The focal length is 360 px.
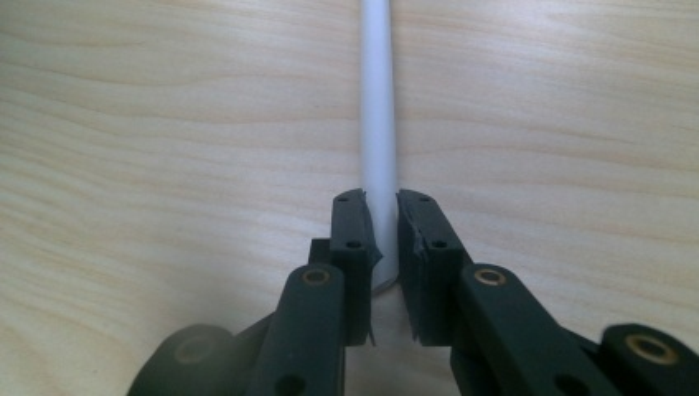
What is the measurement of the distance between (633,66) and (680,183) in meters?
0.050

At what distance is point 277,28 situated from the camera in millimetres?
160

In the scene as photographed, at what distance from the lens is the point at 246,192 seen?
0.130 m

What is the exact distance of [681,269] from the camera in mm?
109

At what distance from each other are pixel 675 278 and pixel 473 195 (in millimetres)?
64

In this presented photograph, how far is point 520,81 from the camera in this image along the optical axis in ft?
0.457

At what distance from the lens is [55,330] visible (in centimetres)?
11.6

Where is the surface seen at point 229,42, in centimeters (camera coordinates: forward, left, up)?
(15.9, 5.3, 6.9)

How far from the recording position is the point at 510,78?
14.0 centimetres

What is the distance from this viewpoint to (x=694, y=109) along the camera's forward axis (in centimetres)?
13.0

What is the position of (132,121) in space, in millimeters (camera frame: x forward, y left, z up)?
(146, 89, 31)

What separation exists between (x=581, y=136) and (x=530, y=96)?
0.077 feet

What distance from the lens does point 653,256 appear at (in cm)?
11.1

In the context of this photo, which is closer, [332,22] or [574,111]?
[574,111]

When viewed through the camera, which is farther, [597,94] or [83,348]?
[597,94]

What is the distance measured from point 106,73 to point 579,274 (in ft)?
0.659

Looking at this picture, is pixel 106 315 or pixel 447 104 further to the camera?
pixel 447 104
